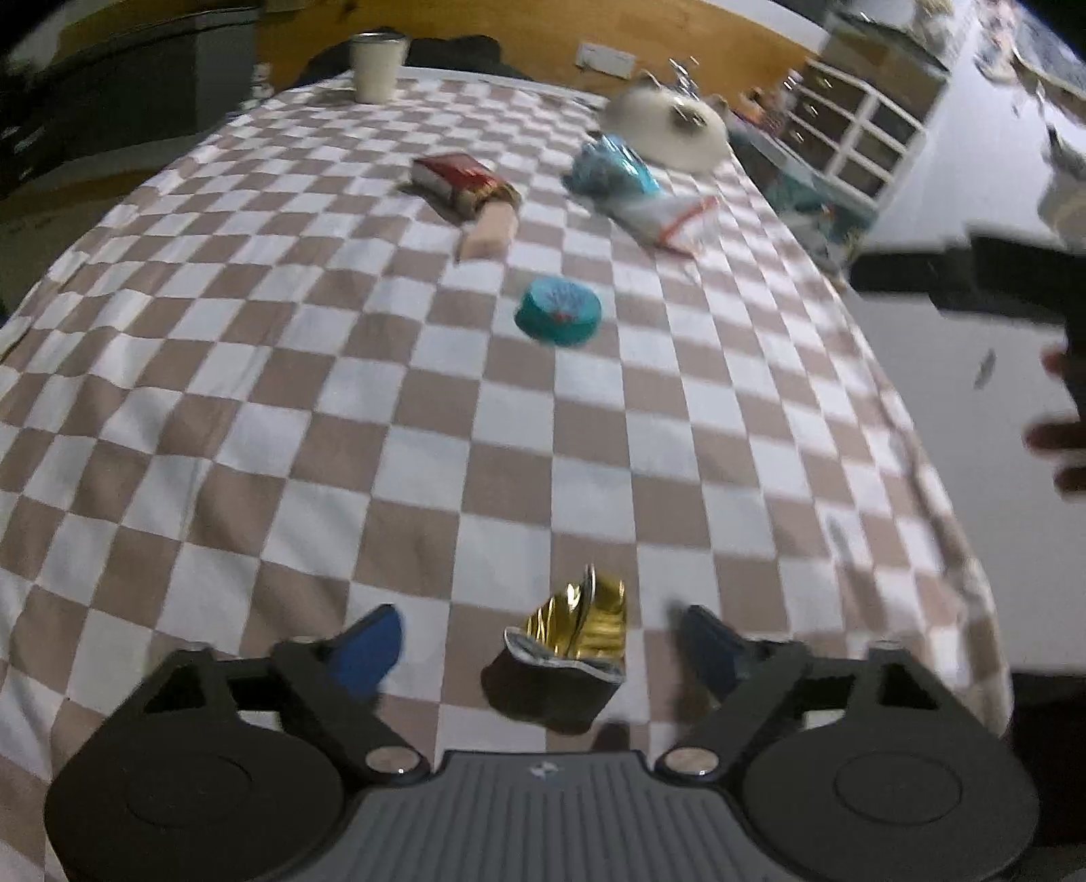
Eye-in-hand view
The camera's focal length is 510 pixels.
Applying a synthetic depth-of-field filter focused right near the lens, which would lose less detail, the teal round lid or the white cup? the teal round lid
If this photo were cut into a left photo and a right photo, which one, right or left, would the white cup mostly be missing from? right
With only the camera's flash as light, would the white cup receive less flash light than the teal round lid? yes
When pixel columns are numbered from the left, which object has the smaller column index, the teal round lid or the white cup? the white cup
